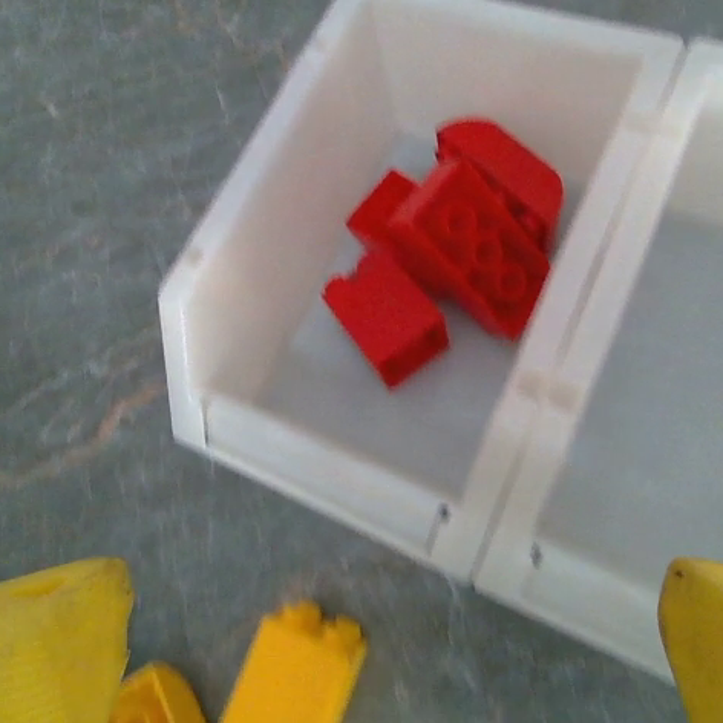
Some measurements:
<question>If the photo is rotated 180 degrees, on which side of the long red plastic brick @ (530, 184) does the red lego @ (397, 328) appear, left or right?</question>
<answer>Right</answer>
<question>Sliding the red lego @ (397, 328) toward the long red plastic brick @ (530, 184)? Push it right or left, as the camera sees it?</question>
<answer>Right</answer>
